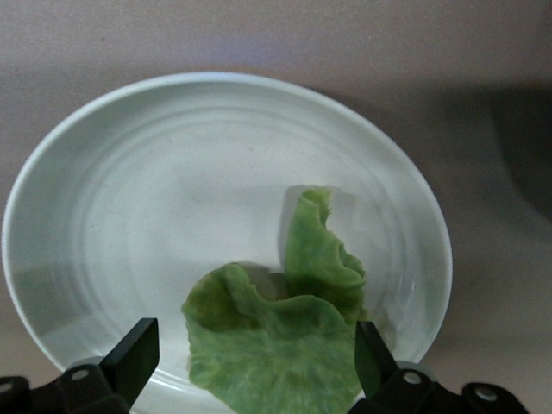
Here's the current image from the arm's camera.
**Does moving the beige plate located at x=155, y=198 to the image centre require increasing its x-coordinate?**
yes

**A hand reaching in from which edge of the photo is less likely to knock the beige plate located at x=155, y=198, right or left?**
right

